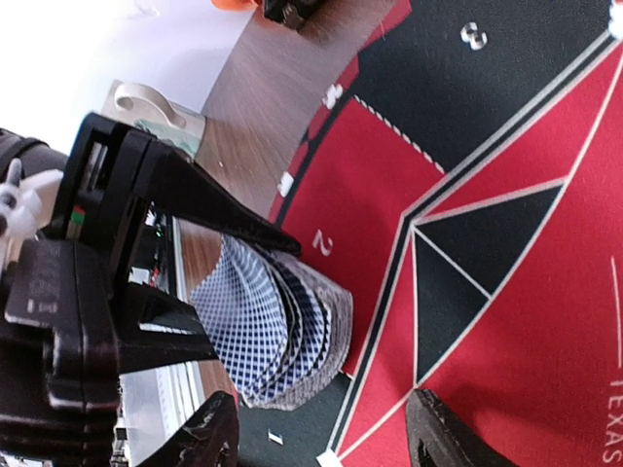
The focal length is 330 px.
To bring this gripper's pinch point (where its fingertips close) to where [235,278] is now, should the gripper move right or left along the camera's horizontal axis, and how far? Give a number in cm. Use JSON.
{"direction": "left", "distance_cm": 3.5}

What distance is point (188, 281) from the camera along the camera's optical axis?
323mm

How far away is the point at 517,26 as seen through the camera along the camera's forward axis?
93 mm

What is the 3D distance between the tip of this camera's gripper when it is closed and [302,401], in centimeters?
3.4

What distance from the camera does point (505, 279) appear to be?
87mm

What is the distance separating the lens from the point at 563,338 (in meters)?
0.07

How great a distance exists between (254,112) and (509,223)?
0.793 ft

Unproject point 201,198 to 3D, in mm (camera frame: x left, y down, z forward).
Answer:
(40, -11, 113)

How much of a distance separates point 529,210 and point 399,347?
6.5 centimetres

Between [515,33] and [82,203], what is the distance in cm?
16.8

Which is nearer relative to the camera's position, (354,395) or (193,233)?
(354,395)

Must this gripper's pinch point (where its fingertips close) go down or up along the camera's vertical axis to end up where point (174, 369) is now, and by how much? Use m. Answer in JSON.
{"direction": "down", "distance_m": 0.095}

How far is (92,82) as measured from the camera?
0.42 m

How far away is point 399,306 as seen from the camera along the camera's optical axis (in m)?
0.12

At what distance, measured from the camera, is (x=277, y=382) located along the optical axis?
0.365 ft

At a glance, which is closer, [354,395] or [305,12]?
[354,395]

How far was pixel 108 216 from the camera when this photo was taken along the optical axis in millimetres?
97

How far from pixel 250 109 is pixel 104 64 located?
0.34 meters

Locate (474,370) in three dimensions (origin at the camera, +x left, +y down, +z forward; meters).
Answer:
(-0.049, 0.043, 0.088)

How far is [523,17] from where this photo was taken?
3.58 inches

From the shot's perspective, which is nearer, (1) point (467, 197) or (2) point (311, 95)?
(1) point (467, 197)

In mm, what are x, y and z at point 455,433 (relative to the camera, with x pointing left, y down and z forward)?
(-33, 48, 64)

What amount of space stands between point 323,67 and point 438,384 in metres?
0.19

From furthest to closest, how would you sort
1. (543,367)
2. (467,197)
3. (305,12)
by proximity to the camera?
1. (305,12)
2. (467,197)
3. (543,367)

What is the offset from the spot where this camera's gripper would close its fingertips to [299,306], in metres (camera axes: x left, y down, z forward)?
(0.007, -0.028, 0.021)

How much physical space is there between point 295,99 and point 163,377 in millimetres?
339

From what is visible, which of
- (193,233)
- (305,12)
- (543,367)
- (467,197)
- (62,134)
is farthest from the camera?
(62,134)
